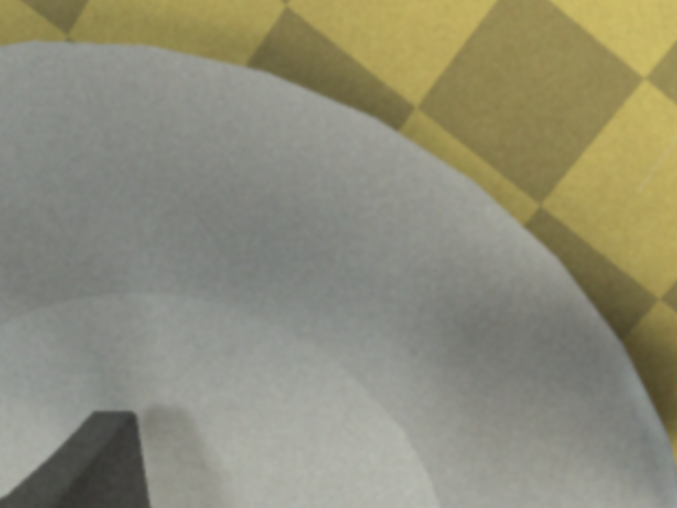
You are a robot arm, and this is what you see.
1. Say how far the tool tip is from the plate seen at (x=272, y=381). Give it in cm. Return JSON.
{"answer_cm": 2.8}
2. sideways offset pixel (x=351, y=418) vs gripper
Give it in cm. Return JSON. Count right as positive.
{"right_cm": -1.1}
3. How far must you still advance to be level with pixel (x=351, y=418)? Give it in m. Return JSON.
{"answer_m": 0.011}
